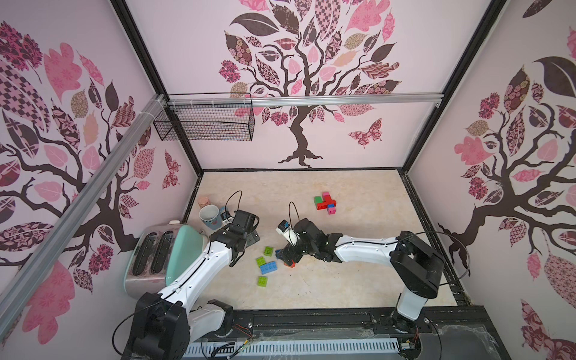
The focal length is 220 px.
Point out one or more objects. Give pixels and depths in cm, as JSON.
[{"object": "red long brick", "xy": [320, 206], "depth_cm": 105.6}, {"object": "black wire basket", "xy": [177, 122], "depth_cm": 100.0}, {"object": "small pink cup", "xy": [203, 201], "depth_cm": 95.6}, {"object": "black base rail", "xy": [266, 323], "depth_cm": 76.5}]
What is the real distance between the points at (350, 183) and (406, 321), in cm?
67.2
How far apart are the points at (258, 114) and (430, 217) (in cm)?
98.0
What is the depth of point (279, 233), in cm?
78.1
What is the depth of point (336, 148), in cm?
119.7
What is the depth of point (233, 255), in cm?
58.7
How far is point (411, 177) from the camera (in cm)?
125.6
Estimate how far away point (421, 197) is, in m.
1.16
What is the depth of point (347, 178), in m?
1.20
